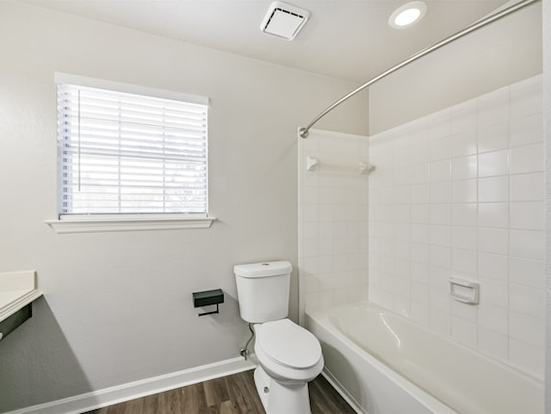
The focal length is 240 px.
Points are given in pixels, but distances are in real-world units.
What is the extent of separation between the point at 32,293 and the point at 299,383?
1.52 m

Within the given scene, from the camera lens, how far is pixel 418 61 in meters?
1.83

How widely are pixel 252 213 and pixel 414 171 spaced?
1.26m

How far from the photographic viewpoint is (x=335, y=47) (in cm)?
170

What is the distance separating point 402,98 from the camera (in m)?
1.94

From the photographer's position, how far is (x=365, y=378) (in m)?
1.37

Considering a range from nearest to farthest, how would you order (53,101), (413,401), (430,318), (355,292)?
(413,401) < (53,101) < (430,318) < (355,292)

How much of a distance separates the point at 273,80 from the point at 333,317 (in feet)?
6.27

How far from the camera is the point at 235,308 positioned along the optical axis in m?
1.76

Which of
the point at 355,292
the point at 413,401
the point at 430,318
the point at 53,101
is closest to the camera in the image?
the point at 413,401

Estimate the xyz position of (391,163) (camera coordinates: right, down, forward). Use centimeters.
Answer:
(96, -36, 201)

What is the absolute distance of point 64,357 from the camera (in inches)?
54.0

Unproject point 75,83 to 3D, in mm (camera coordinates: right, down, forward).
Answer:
(-1173, -718, 1362)

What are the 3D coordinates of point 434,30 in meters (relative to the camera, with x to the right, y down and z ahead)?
(1.01, -1.13, 1.56)

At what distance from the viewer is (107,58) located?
1.44 m

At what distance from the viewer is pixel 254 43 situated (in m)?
1.63

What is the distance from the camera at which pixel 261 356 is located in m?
1.33

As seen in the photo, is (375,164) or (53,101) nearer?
(53,101)

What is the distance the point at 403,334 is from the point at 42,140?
2.67m

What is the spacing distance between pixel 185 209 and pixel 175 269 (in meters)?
0.41

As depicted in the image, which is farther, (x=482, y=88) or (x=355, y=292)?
(x=355, y=292)

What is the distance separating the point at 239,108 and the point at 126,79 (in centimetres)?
73

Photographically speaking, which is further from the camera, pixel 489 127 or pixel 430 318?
pixel 430 318
